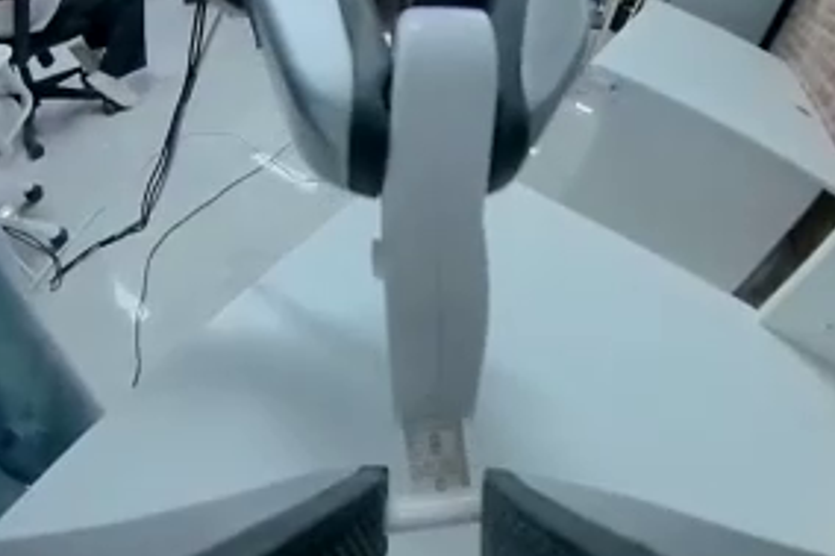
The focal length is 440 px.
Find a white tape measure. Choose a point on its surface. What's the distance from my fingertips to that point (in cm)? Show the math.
Where the fingertips would meet: at (407, 463), depth ~ 10.7 cm
White tape measure: at (433, 163), depth ~ 7.4 cm
Forward = object depth - fingertip depth = 7.4 - 10.7 = -3.3 cm
Right of the fingertips ~ 0.7 cm
Down from the fingertips ~ -6.9 cm
Total distance = sqrt(forward**2 + right**2 + down**2) = sqrt((-3.3)**2 + 0.7**2 + (-6.9)**2) = 7.7 cm
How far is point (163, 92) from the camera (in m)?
1.784
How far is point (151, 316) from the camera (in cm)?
106.2
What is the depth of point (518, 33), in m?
0.086
